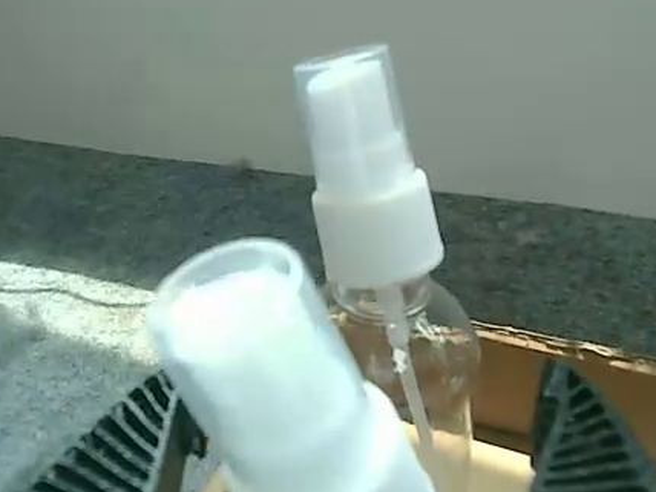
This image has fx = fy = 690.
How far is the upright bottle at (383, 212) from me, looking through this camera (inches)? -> 4.8
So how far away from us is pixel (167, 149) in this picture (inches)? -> 15.9
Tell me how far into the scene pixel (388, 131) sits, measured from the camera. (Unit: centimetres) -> 12.3
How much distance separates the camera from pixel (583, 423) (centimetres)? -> 10.0
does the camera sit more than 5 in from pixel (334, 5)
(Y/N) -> Y
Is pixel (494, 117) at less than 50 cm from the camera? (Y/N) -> Y
